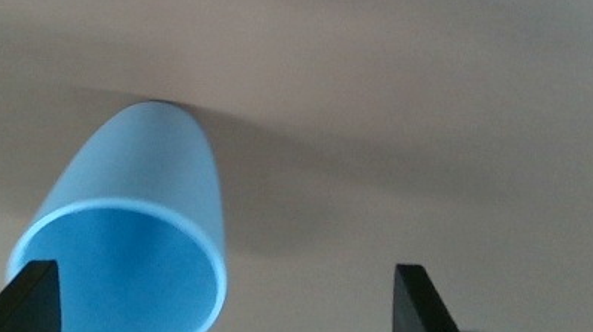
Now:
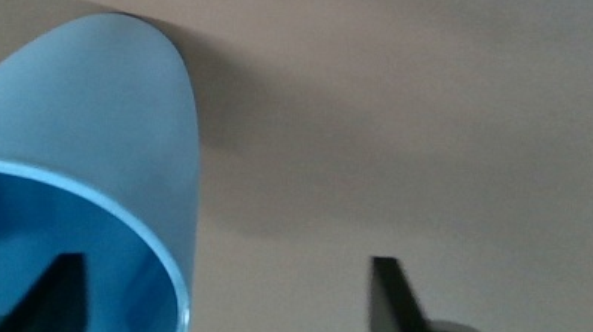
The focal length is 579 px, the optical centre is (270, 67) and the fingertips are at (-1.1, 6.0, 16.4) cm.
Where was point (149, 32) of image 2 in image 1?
[180, 110]
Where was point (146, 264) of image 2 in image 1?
[192, 261]
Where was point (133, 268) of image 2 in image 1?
[181, 267]
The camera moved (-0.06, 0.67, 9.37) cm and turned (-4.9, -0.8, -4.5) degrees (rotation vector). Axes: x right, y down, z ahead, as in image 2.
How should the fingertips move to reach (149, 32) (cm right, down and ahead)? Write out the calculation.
Match in image 1: (180, 110)
Lens distortion: small
Without the rotation = (180, 110) rotated by (4.9, 0.8, 4.5) degrees = (187, 54)
Disparity in x = 187 - 149 = 38 px
Pixels from centre = 187 - 270 = -83 px
Depth = (focal length * move right - pixels from centre * move ahead) / disparity = (579 * (-0.06) - (-83) * 9.37) / 38 = (-34.74 - (-777.71)) / 38 = 742.97 / 38 = 19.6 cm
Right of the camera = (x - centre x) * depth / focal length = (149 - 270) * 19.6 / 579 = -4.1 cm
Down from the camera = (y - centre y) * depth / focal length = (32 - 67) * 19.6 / 579 = -1.2 cm
Offset = (right, down, depth) - fingertips = (-4.1, -1.2, 19.6) - (-1.1, 6.0, 16.4) = (-3.0, -7.2, 3.2) cm
Between the fingers? no
